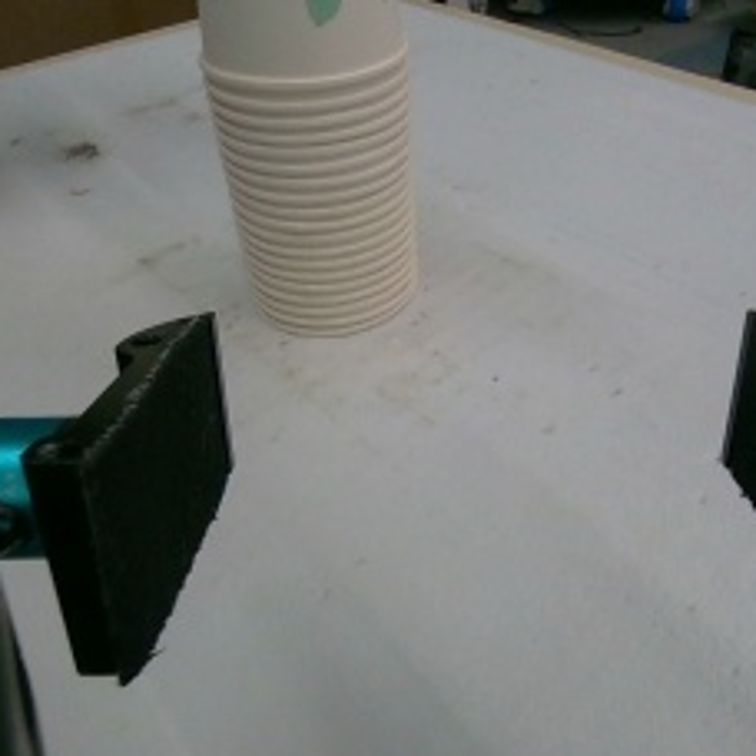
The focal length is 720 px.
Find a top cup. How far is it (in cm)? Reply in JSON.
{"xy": [300, 41], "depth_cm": 21.9}
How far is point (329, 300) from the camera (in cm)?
27.9
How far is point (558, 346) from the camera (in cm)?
28.1
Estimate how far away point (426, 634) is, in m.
0.195
